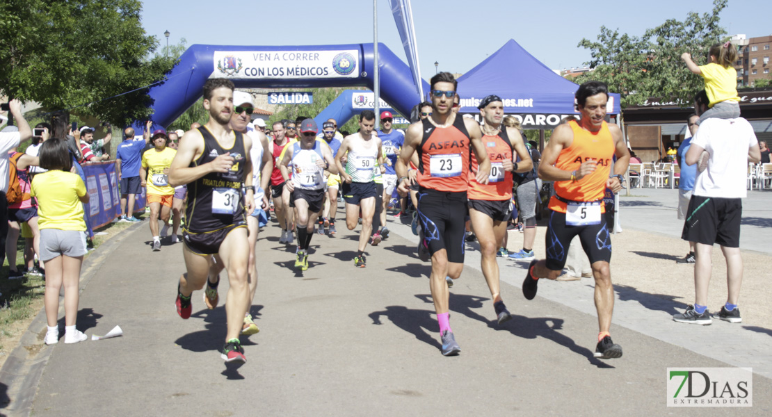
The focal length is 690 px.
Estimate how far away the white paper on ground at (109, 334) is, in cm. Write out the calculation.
Opposite edges: (91, 336), (122, 330)
True size ~ 27.0 cm
Size in pixels = sqrt((122 - 91)**2 + (336 - 330)**2) = 32 px
Distance = focal length * true size / size in pixels = 690 * 27.0 / 32 = 582.2 cm
